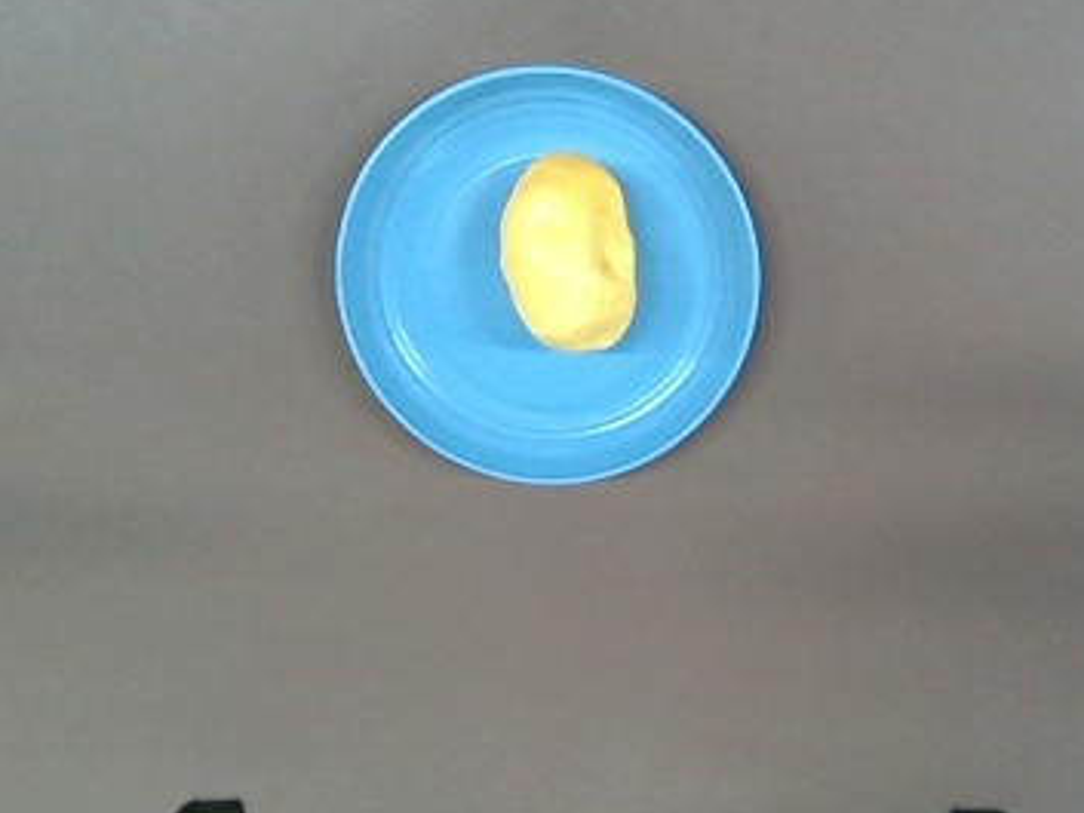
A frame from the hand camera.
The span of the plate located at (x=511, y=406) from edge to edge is 0.20 metres.
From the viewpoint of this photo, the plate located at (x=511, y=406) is 0.59 metres away.
